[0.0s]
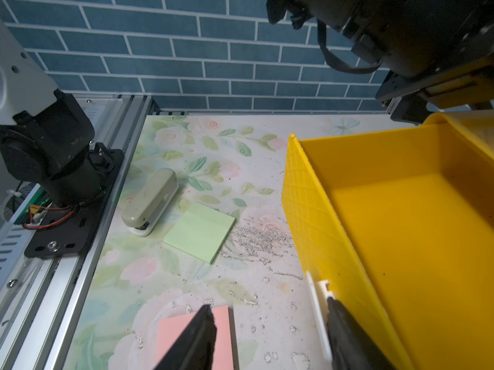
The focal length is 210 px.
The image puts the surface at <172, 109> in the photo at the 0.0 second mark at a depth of 59.6 centimetres.
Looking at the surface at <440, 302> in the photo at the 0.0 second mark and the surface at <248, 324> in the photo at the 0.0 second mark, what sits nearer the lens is the surface at <440, 302> in the photo at the 0.0 second mark.
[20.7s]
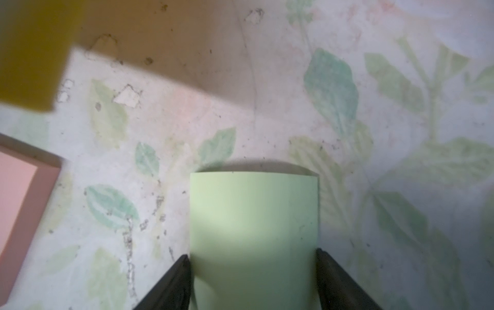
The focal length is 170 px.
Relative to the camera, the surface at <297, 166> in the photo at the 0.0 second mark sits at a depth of 14.6 centimetres.
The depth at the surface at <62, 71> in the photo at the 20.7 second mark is 11.1 centimetres.
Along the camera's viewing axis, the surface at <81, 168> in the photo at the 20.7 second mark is 10.5 centimetres out.
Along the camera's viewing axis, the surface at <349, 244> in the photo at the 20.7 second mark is 9.7 centimetres out.
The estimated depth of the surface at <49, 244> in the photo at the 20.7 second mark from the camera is 10.0 centimetres.
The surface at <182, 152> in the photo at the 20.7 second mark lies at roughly 10.4 centimetres from the camera.
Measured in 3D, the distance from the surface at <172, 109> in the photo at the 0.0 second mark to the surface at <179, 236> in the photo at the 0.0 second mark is 39.9 centimetres.
